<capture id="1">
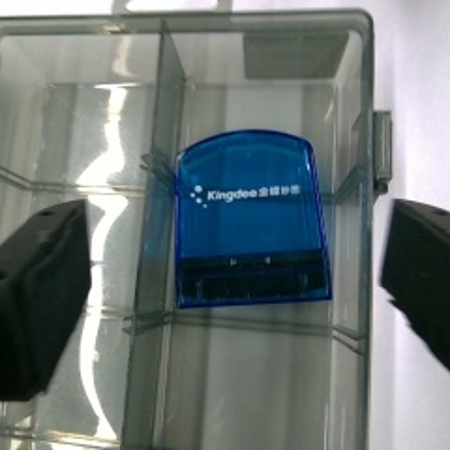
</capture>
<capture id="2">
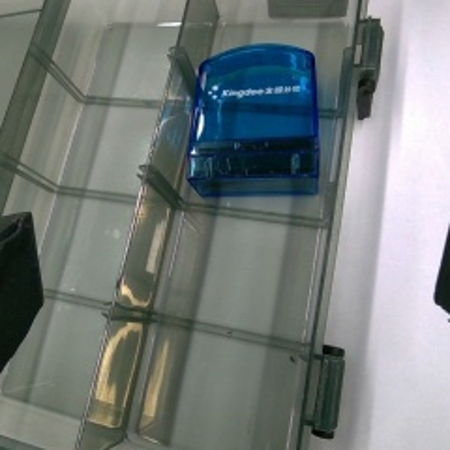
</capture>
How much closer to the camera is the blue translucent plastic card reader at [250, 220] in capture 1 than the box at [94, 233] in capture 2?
5.1 cm.
